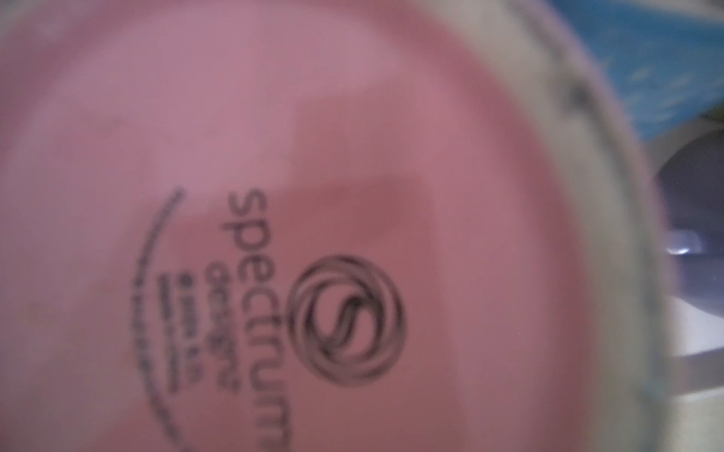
The additional distance from the camera to the point at 406,364, beyond the point at 421,432, is 0.038m.
